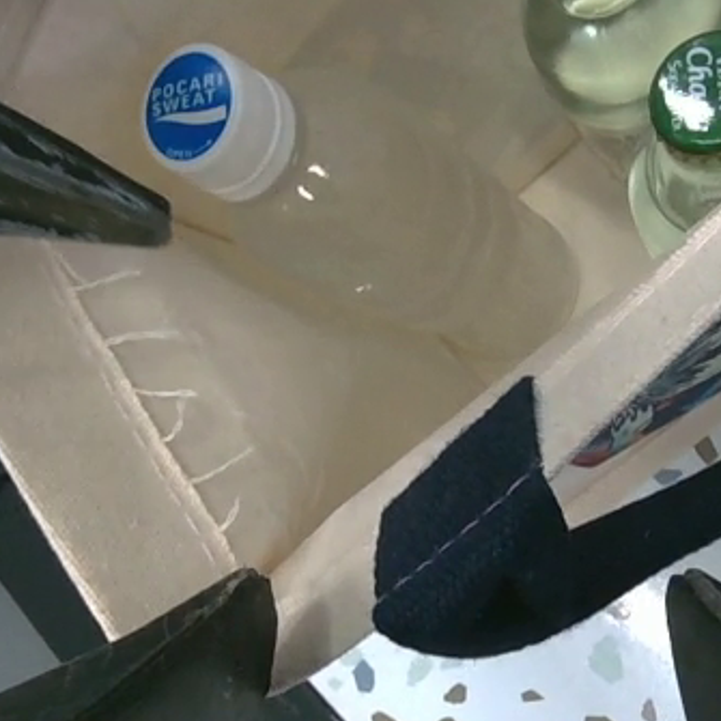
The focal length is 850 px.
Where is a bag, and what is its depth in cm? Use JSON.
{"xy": [63, 18], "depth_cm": 18.2}
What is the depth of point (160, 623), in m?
0.11
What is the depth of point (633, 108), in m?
0.25
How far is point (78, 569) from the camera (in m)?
0.15
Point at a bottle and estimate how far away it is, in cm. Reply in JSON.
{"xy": [341, 194], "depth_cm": 22.4}
